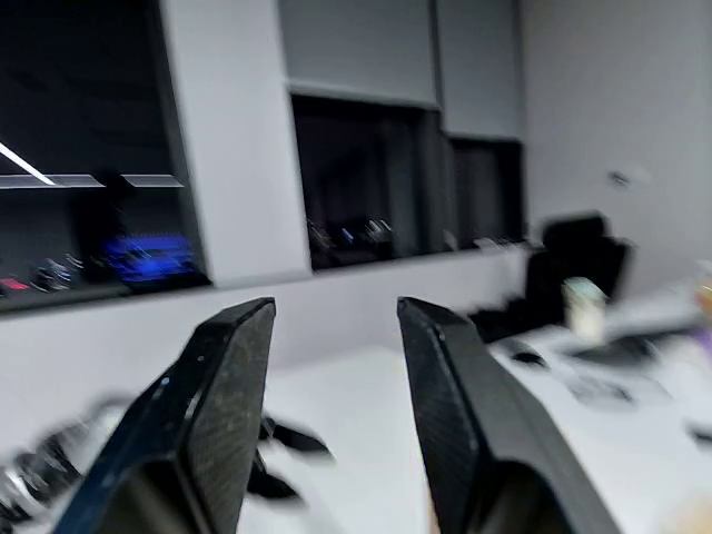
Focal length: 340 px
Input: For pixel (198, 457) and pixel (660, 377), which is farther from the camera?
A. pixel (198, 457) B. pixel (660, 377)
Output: B
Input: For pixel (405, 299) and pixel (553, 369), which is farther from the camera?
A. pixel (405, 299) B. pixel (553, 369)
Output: B
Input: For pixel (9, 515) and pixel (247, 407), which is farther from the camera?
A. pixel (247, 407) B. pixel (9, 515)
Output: B
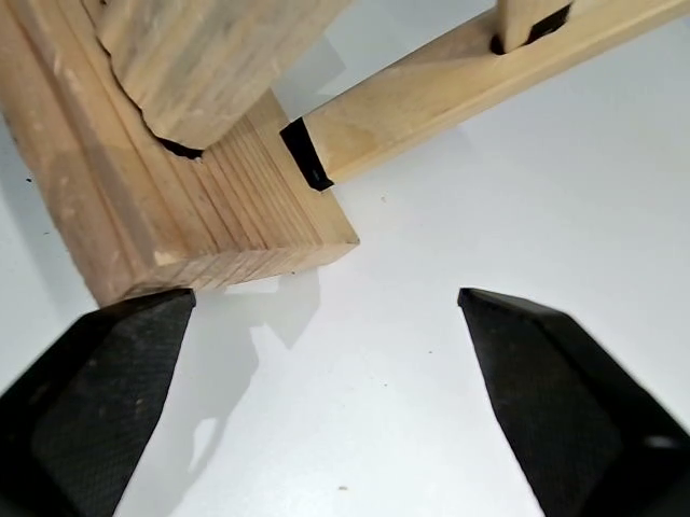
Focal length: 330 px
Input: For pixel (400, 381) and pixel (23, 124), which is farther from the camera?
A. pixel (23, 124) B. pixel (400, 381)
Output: B
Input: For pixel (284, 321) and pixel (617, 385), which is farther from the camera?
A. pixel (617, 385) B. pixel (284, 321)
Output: B
